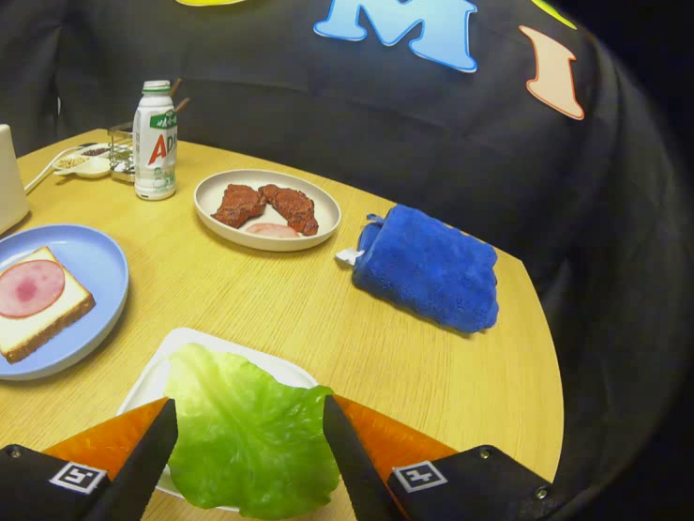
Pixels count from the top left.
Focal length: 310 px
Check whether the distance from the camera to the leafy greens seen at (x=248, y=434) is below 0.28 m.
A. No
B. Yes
B
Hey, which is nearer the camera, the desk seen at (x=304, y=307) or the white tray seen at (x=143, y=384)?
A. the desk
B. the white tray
B
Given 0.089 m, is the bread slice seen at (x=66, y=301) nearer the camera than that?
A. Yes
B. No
B
